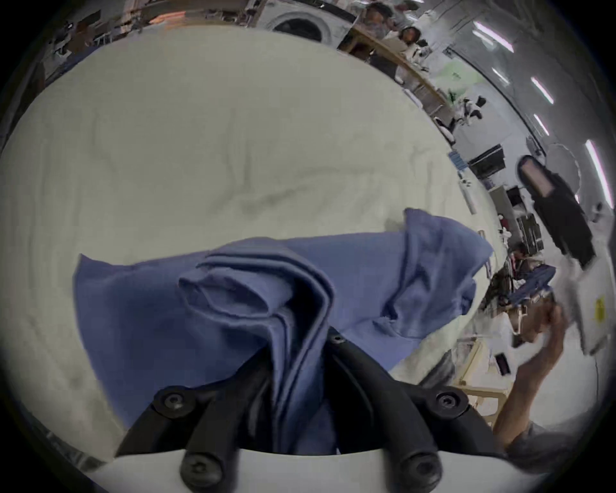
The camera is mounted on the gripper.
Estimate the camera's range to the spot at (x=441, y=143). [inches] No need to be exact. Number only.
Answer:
22
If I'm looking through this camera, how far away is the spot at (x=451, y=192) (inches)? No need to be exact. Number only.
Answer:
14
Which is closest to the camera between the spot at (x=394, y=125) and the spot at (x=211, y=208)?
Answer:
spot at (x=211, y=208)
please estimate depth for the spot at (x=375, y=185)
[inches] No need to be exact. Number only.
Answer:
8
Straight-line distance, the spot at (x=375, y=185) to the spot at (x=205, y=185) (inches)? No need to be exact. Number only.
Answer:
7
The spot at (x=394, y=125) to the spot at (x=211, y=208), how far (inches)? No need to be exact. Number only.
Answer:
16
